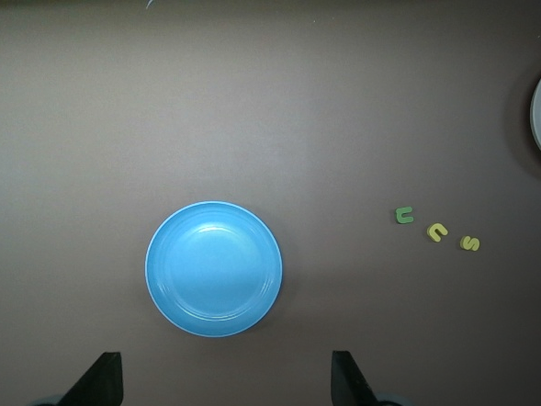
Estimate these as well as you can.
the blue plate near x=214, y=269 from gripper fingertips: 36.8 cm.
